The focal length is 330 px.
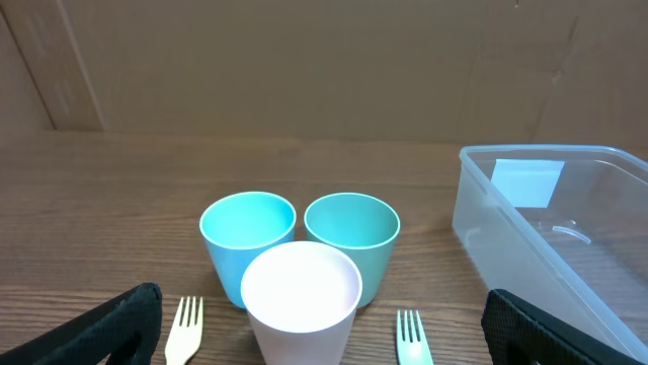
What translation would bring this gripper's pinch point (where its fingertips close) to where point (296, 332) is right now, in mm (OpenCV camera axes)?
(-15, 47, 83)

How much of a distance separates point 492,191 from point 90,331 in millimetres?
299

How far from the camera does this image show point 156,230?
0.38m

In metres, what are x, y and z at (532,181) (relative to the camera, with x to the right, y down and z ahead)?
(0.238, -0.002, 0.377)

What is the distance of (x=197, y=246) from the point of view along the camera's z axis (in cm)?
35.8

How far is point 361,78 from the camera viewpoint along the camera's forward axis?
557mm

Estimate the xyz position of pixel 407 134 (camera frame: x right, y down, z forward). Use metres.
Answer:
(0.152, -0.091, 0.611)

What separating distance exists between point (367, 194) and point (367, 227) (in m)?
0.16

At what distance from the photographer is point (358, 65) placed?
21.47 inches

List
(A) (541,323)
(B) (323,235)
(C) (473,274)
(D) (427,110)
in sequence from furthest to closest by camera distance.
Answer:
(D) (427,110), (C) (473,274), (B) (323,235), (A) (541,323)

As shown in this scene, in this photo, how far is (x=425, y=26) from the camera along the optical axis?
0.51 meters

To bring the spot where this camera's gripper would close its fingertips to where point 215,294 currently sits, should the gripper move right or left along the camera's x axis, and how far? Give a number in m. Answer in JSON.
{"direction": "left", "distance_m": 0.101}

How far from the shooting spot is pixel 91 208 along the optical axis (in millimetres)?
414

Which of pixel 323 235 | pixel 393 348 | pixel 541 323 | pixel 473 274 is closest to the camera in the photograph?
pixel 541 323

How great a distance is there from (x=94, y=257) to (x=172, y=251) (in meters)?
0.08

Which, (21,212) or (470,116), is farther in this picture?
(470,116)

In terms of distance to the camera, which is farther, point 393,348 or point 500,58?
point 500,58

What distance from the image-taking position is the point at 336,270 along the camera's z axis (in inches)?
9.05

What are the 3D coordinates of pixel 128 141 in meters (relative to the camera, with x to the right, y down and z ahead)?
(-0.358, -0.076, 0.593)

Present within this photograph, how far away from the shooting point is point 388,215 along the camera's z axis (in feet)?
0.91

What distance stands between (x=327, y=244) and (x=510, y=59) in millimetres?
492

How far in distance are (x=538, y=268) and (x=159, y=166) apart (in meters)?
0.51

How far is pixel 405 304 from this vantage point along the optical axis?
0.30 m

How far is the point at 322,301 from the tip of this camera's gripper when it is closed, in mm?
128

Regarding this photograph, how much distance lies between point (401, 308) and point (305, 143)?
0.37 meters

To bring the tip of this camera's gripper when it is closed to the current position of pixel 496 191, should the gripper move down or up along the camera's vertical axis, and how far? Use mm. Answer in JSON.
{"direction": "up", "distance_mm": 27}
